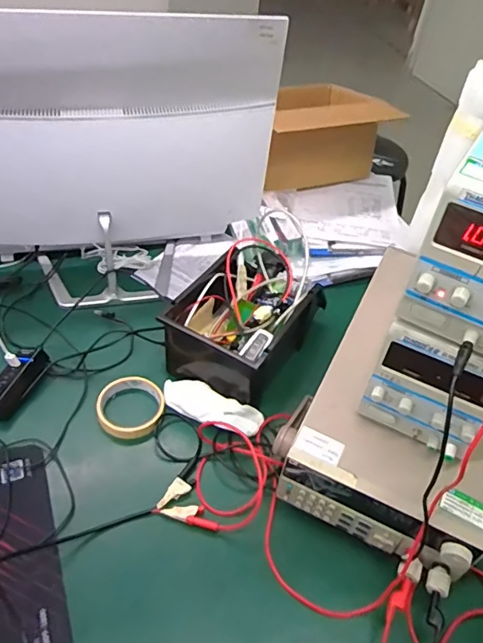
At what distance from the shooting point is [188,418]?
0.70 meters

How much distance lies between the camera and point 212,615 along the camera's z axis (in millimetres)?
528

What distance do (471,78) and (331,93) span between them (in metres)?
0.55

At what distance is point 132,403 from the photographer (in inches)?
28.35

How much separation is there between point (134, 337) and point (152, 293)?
0.359 feet

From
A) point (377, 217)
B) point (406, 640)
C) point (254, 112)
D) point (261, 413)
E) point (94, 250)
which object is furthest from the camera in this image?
point (377, 217)

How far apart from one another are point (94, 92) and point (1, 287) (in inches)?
13.70

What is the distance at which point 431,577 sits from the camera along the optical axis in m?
0.53

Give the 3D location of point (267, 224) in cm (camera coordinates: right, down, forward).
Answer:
(4.7, -17.7, 92.8)

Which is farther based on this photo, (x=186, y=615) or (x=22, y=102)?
(x=22, y=102)

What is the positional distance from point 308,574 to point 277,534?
5.3cm

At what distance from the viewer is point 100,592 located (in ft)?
1.76

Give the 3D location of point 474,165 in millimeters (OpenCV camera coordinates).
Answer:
(179, -120, 391)

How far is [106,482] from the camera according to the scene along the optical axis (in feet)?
2.05

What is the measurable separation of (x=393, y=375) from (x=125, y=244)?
0.58 metres

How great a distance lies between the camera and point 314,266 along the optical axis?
0.96 m

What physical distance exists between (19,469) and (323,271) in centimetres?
60.5

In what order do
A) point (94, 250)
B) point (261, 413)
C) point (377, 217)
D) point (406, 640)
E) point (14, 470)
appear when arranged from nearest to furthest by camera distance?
point (406, 640) < point (14, 470) < point (261, 413) < point (94, 250) < point (377, 217)

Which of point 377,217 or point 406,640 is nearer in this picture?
point 406,640

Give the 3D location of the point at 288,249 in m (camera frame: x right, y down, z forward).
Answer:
(0.085, -0.132, 0.932)

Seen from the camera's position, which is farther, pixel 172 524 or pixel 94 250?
pixel 94 250

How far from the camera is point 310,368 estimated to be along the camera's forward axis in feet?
2.62

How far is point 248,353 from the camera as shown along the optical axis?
0.69 meters
